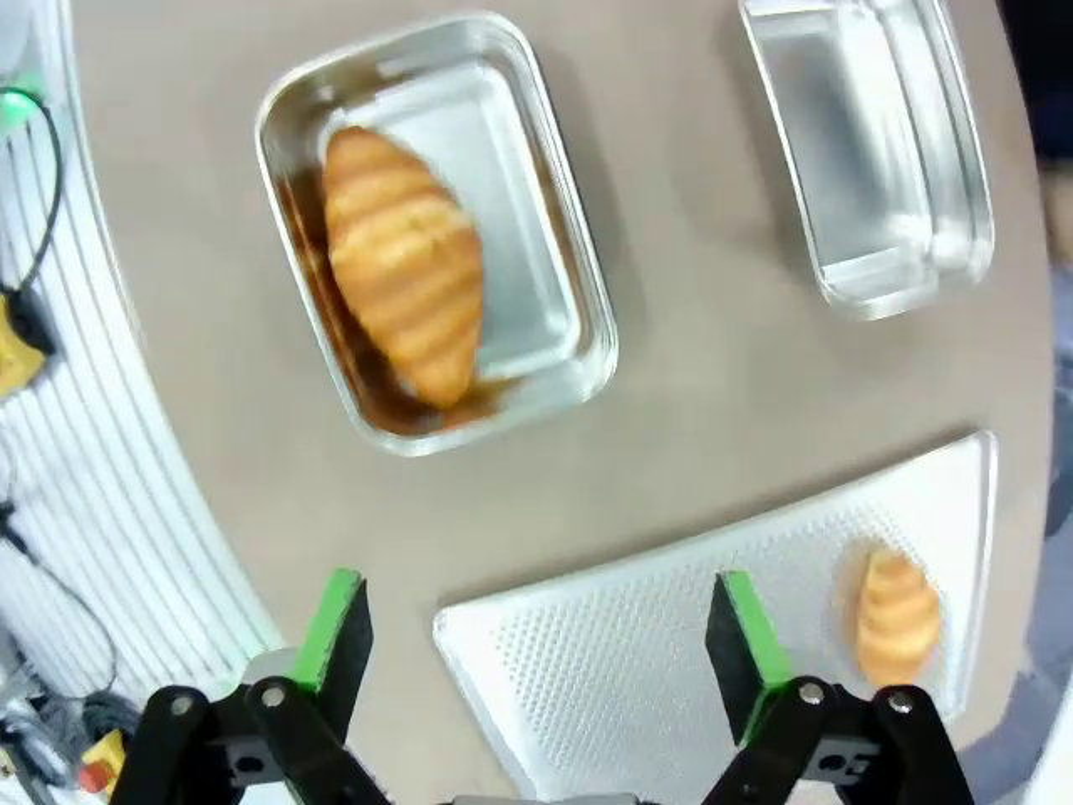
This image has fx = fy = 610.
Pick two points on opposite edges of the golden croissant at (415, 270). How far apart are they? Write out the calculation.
Physical span ≈ 7.0 cm
Edges: (334, 276), (481, 267)
Span in pixels = √((481 - 334)² + (276 - 267)²) = 147 px
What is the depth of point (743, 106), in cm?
28.5
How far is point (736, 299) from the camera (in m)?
0.32
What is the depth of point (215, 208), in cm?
28.9
